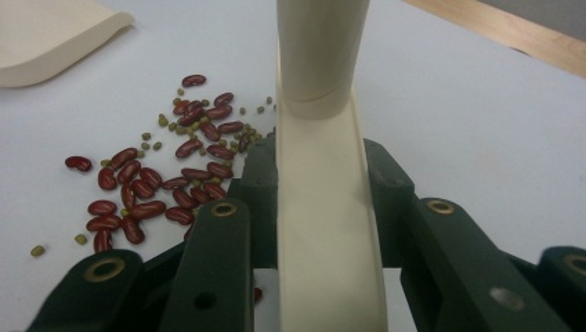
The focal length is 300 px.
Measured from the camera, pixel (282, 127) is 94 mm away.
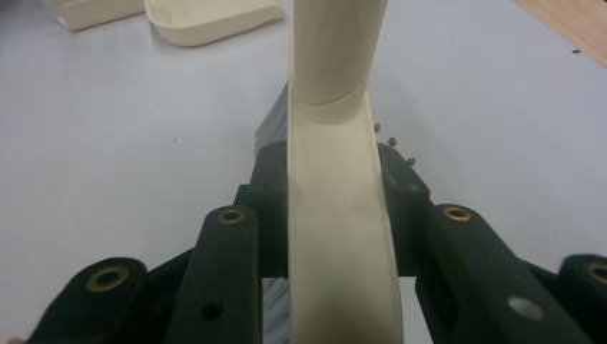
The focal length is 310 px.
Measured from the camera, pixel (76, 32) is 268 mm away.
